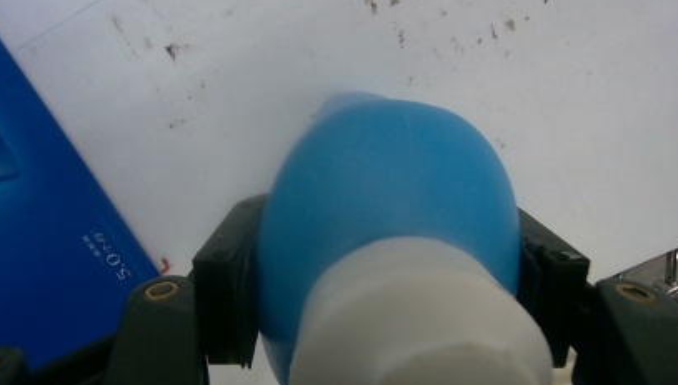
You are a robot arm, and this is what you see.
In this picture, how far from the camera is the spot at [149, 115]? Approximately 22cm.
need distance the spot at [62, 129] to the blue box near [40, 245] Approximately 8cm.
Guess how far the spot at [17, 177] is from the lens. Approximately 17cm.
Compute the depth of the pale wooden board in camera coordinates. I can't answer that: there isn't a pale wooden board in the photo.
